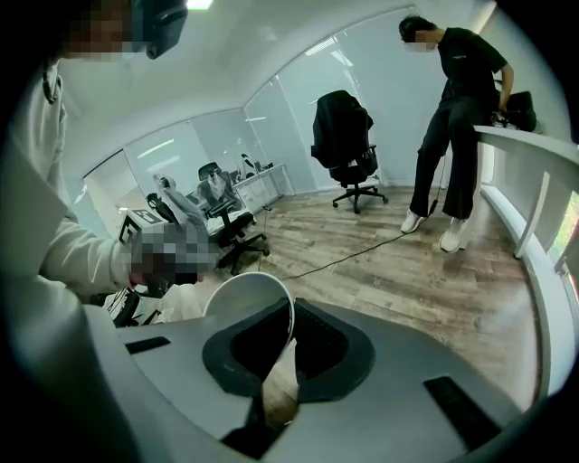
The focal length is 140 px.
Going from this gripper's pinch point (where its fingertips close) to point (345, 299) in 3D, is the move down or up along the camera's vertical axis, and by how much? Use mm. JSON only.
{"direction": "down", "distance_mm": 315}

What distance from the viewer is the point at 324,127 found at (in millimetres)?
989

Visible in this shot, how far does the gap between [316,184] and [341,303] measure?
7.272 ft

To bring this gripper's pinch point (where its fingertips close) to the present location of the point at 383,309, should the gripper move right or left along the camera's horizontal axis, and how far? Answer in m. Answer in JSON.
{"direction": "right", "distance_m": 0.452}

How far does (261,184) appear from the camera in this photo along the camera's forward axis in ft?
9.284

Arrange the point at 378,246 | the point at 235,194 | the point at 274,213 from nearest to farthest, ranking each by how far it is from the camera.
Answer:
the point at 378,246 → the point at 235,194 → the point at 274,213

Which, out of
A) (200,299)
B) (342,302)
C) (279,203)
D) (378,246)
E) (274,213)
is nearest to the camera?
(342,302)

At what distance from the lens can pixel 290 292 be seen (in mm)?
867

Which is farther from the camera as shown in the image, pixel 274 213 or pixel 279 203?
pixel 279 203

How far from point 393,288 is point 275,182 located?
2980mm

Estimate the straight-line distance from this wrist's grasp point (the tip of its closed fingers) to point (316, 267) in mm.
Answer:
910

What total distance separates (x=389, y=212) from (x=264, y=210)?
2218mm

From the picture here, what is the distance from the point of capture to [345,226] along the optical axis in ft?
4.147

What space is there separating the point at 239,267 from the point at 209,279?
411 millimetres

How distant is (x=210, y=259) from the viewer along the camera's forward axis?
0.208 m

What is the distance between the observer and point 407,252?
0.743 meters

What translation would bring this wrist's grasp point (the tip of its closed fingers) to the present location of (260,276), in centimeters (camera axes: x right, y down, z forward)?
(-2.3, -1.4, 1.4)

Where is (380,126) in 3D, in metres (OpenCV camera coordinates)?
(1.094, -1.349, 1.277)

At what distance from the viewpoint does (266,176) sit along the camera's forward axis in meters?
2.864

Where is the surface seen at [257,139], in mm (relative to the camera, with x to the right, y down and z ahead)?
(-776, -2035, 2572)

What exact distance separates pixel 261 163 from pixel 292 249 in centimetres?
235.2

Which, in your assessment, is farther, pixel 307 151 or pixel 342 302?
pixel 307 151

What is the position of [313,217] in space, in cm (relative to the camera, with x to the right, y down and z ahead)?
(25.0, -19.7, 166.1)

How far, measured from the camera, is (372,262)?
81.3cm

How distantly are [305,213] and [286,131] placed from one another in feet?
5.238

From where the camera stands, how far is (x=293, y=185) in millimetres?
2828

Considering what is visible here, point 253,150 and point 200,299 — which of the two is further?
point 253,150
